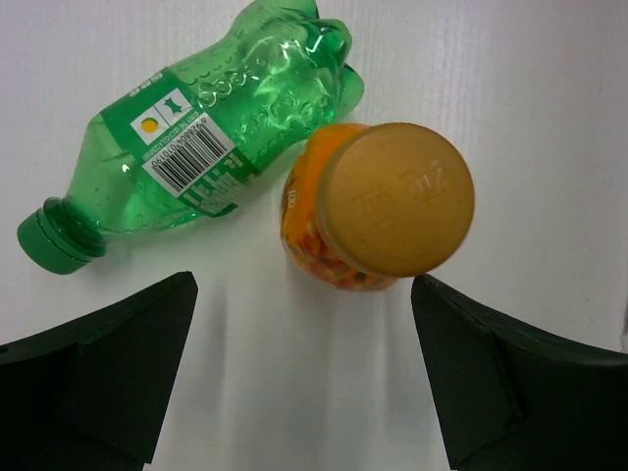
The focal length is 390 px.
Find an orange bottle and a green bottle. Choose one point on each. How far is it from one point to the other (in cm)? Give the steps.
Orange bottle: at (378, 206), depth ≈ 9.1 cm
Green bottle: at (217, 118), depth ≈ 14.4 cm
Gap across the image ≈ 6.4 cm
Depth gap = 14.4 − 9.1 = 5.3 cm
Straight-line distance = √(gap across the image² + depth gap²) = √(6.4² + 5.3²) = 8.3 cm
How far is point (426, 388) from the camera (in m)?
0.215
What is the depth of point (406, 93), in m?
0.206
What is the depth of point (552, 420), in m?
0.062
